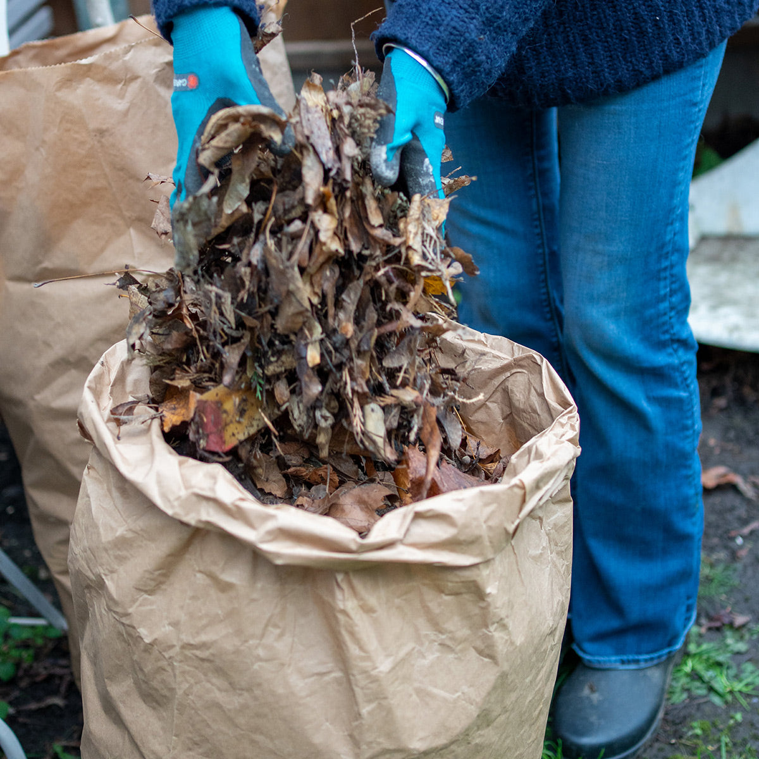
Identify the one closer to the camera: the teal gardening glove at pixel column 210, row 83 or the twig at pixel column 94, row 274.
teal gardening glove
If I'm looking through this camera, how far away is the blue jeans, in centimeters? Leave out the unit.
119.7
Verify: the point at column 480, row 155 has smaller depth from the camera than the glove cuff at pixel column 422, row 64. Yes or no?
no
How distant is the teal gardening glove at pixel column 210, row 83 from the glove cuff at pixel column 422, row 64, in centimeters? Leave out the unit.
19.0
